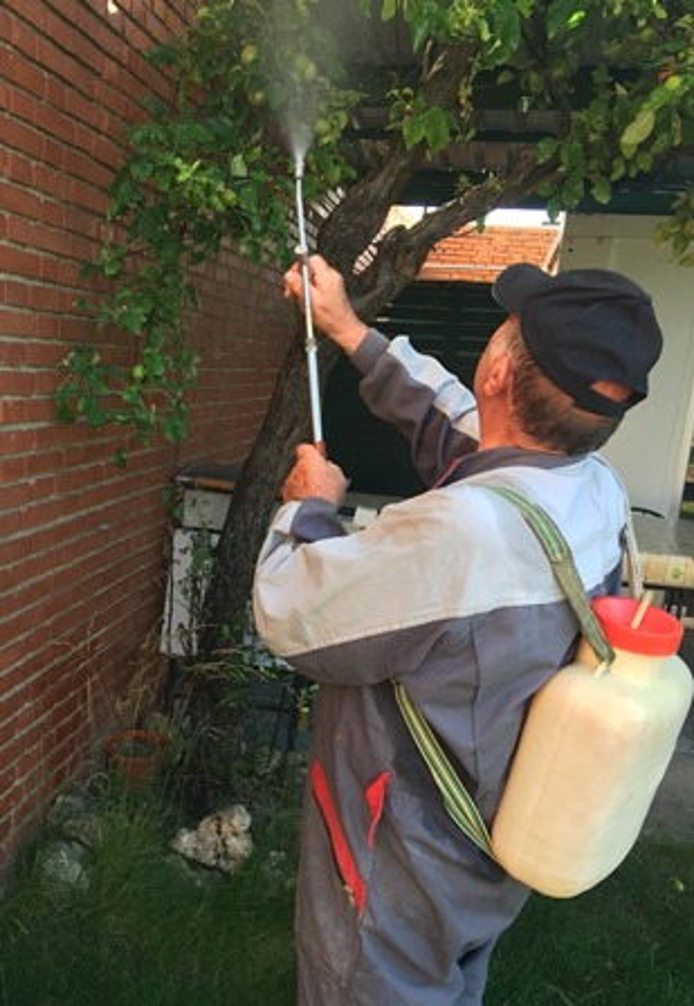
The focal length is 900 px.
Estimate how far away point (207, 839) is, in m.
3.082
